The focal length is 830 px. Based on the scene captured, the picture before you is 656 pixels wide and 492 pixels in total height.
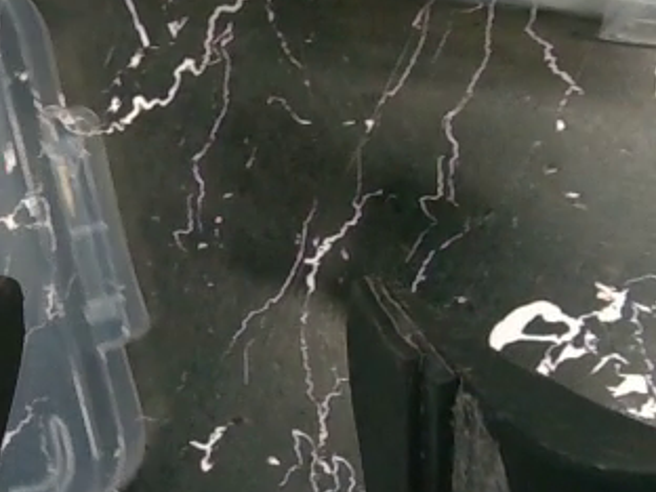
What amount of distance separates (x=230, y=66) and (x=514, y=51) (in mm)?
75

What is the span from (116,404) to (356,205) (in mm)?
97

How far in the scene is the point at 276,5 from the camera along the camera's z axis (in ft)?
0.726

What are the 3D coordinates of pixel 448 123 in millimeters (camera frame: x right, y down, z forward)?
(31, -32, 218)

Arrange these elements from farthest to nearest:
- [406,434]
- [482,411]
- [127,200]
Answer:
[127,200]
[406,434]
[482,411]

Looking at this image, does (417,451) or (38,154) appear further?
(38,154)

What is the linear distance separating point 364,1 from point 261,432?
125 millimetres

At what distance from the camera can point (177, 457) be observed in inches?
9.82

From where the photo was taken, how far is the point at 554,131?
21.4cm

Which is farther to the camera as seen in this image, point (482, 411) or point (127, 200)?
point (127, 200)

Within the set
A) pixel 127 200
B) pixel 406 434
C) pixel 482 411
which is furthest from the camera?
pixel 127 200

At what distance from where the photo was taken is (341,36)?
21.9cm

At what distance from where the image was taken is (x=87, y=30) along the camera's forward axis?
0.763 feet

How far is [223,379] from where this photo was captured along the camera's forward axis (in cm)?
24.2

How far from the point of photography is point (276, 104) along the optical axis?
8.89 inches

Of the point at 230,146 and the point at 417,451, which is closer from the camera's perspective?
the point at 417,451

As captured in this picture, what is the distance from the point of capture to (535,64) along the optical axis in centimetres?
21.2

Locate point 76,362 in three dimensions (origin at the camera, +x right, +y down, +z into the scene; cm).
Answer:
(-7.8, 3.6, 25.1)

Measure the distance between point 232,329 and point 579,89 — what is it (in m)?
0.113

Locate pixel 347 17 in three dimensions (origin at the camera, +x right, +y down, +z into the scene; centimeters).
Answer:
(0.5, -6.0, 21.8)

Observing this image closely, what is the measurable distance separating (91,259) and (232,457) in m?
0.072

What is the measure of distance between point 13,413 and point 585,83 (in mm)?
195

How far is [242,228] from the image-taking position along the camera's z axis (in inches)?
9.20
